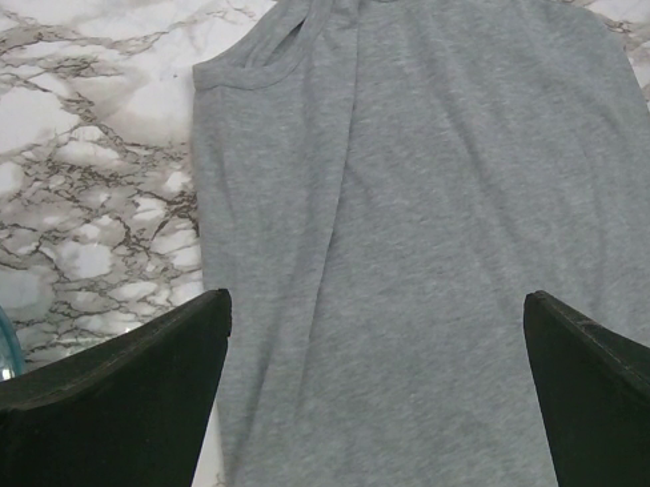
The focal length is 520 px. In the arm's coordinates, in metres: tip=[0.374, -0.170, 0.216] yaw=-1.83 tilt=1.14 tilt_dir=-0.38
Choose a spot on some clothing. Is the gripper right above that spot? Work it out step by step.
Clothing: at (428, 145)
Where the gripper would land: (314, 339)
Offset right in the picture ~ 0.077 m
Offset up in the picture ~ 0.139 m
Picture right, in the arm's axes = (cos(yaw), sin(yaw)) = (cos(-1.83), sin(-1.83)) = (-0.256, -0.967)
Picture up, in the arm's axes = (-sin(yaw), cos(yaw)) = (0.967, -0.256)
Move = offset right * picture right + offset up * picture up = 0.077 * (-0.256, -0.967) + 0.139 * (0.967, -0.256) = (0.115, -0.110) m
Target = tip + move = (0.374, -0.170) + (0.115, -0.110) = (0.489, -0.280) m
Length of the move = sqrt(0.115**2 + (-0.110)**2) = 0.159 m
Lined up (within 0.02 m)? 0.159 >= 0.02, so no
